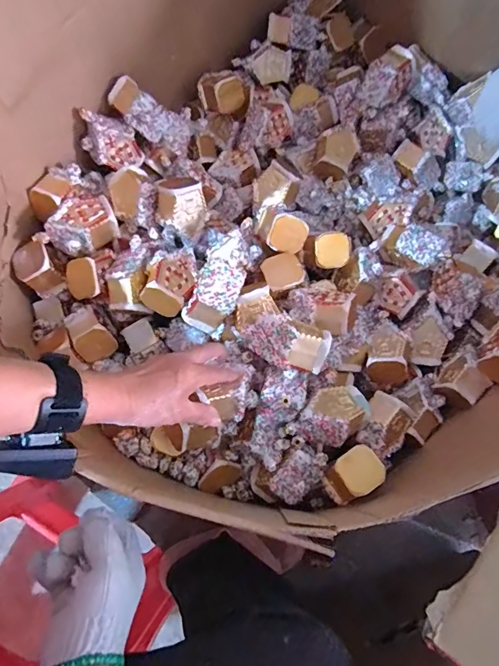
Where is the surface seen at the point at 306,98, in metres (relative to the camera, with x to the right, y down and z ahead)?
(0.104, -0.425, 0.759)

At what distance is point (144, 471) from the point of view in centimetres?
50.6

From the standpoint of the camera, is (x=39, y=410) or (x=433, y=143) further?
(x=433, y=143)

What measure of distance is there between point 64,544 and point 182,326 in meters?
0.289

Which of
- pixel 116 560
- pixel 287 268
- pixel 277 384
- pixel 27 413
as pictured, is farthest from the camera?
pixel 287 268

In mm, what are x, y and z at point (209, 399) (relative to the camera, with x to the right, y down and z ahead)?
(-43, 71, 449)

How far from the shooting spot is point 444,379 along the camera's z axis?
0.593 metres

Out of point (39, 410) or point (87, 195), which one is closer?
point (39, 410)

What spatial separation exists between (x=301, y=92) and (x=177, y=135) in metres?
0.278

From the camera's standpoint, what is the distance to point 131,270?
1.767 ft

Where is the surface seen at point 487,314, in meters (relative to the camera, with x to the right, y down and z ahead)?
(0.337, -0.026, 0.593)

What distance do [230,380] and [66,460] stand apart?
185mm

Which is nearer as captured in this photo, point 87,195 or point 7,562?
point 87,195

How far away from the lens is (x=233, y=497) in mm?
520

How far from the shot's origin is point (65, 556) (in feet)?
1.262

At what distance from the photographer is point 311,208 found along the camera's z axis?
27.14 inches

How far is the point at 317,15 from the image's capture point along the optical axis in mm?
777

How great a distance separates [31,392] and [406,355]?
0.466m

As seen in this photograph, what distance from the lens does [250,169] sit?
68.9cm

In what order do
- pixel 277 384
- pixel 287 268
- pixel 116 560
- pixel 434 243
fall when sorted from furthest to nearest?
1. pixel 434 243
2. pixel 287 268
3. pixel 277 384
4. pixel 116 560

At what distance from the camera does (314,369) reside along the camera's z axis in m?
0.467

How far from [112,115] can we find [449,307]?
0.559 metres

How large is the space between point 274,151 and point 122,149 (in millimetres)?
257
